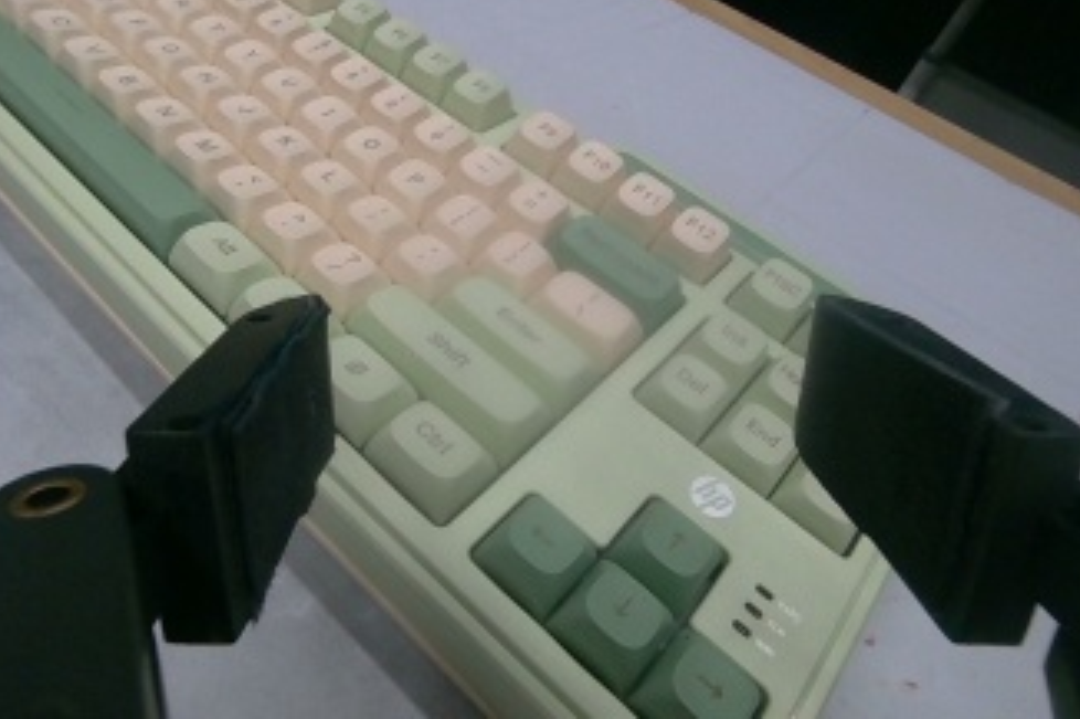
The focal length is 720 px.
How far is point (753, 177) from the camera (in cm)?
31.2
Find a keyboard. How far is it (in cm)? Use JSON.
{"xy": [253, 147], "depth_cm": 20.0}
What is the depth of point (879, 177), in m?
0.339
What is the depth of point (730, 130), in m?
0.337
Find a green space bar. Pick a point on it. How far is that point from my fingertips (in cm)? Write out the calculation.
Where the fingertips would meet: at (565, 363), depth ≈ 11.2 cm
Green space bar: at (140, 190), depth ≈ 17.7 cm
Ahead = object depth − fingertip depth = 17.7 − 11.2 = 6.5 cm
Right of the fingertips ≈ -9.9 cm
Down from the fingertips ≈ -3.9 cm
Total distance = √(ahead² + right² + down²) = √(6.5² + (-9.9)² + (-3.9)²) = 12.5 cm
